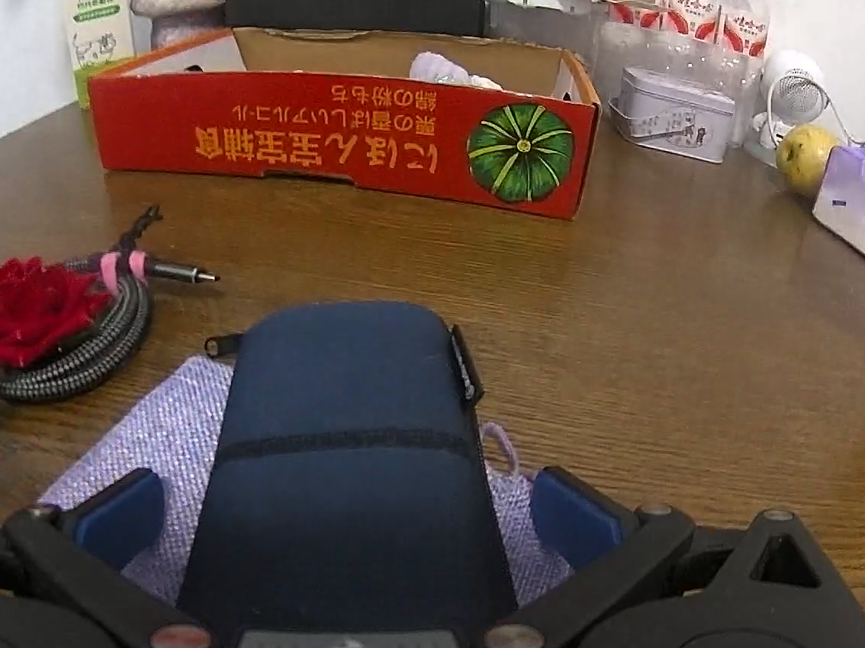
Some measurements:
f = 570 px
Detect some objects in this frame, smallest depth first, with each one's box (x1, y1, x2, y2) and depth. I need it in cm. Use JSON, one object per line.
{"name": "purple cloth", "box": [40, 356, 571, 605], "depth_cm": 17.3}
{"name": "red cardboard box", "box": [90, 29, 600, 218], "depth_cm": 31.0}
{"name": "yellow pear", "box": [776, 124, 840, 200], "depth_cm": 35.4}

